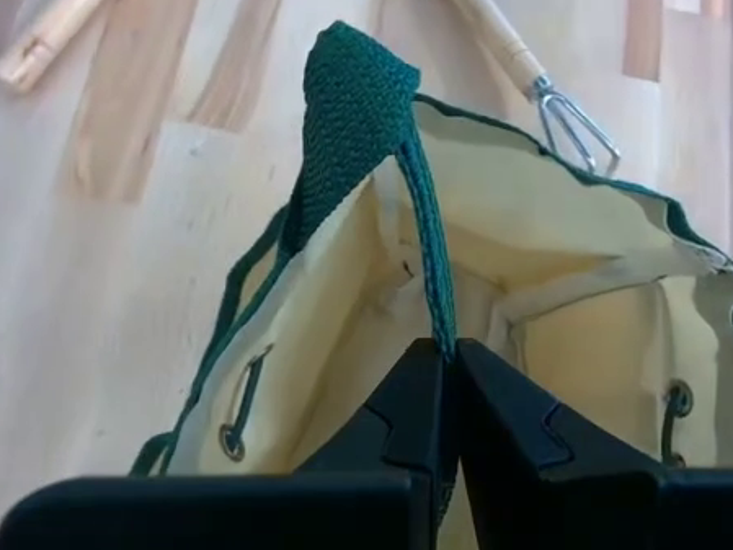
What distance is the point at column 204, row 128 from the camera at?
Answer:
10.9in
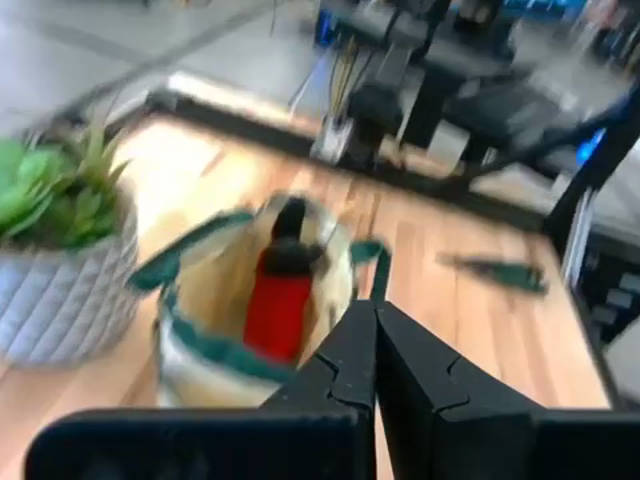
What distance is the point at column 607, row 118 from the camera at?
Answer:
24.1in
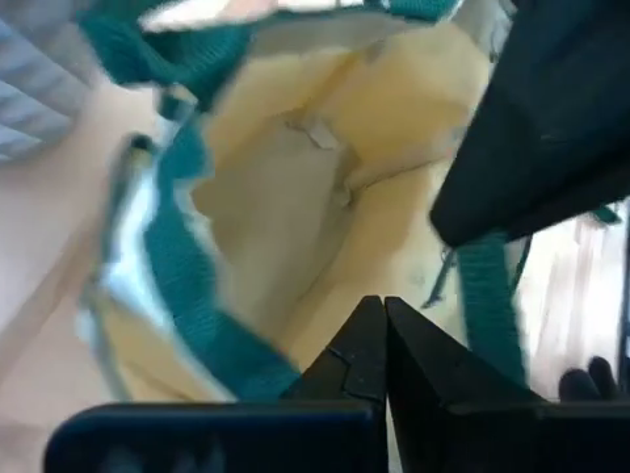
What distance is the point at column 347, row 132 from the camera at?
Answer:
11.2in
